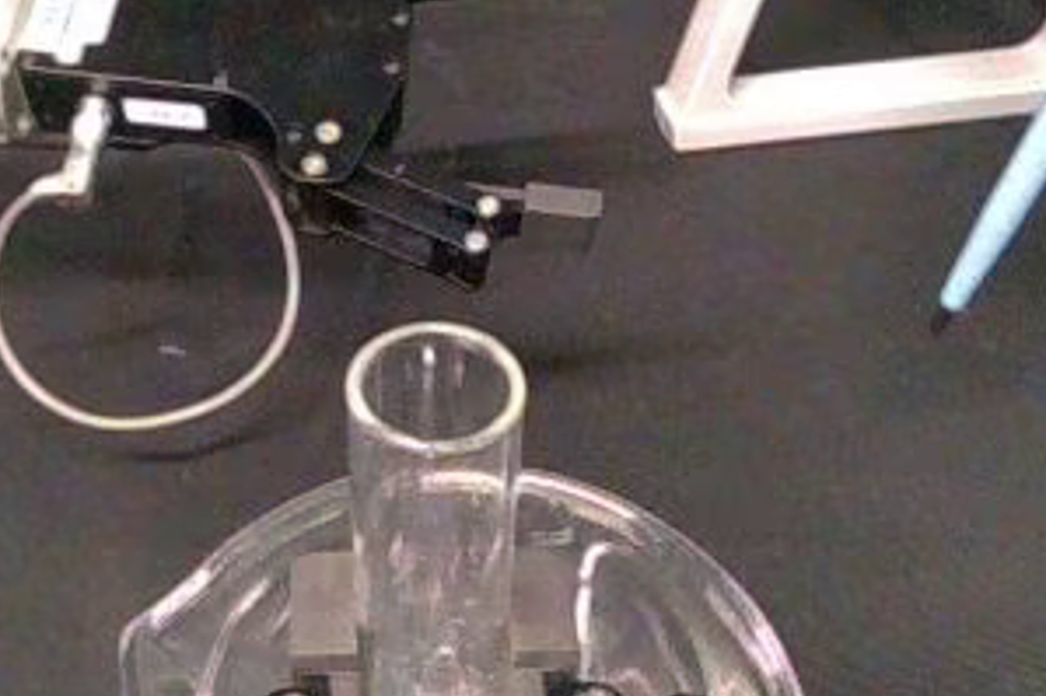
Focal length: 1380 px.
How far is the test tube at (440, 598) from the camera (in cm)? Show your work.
Physical size ≈ 1.5 cm
Endpoints: (358, 598), (509, 598)
Apparent size = 509 − 358 = 151 px
Distance = focal length × physical size / apparent size = 1380 × 1.5 / 151 = 13.7 cm
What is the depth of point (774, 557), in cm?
36.0
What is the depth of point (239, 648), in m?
0.176
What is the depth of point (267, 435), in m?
0.398
